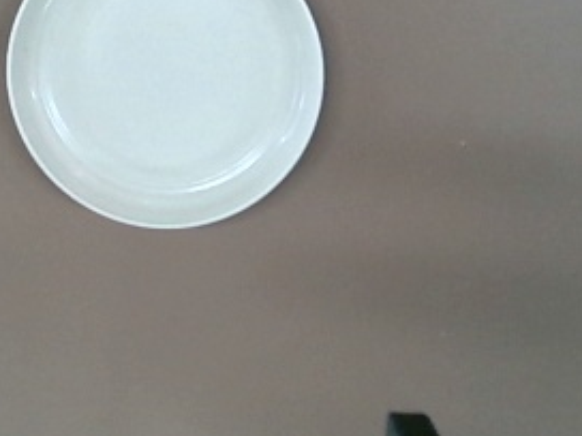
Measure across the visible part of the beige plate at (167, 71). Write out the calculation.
True size ~ 20.0 cm
Edge pixels: (7, 73), (324, 73)
Size in pixels = 324 - 7 = 317 px
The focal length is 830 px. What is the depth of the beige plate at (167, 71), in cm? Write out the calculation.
Distance from the camera = focal length * true size / size in pixels = 830 * 20.0 / 317 = 52.4 cm
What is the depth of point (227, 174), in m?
0.549
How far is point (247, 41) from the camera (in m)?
0.529
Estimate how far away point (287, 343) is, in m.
0.588
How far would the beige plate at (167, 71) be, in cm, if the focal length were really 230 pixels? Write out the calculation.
Distance from the camera = focal length * true size / size in pixels = 230 * 20.0 / 317 = 14.5 cm
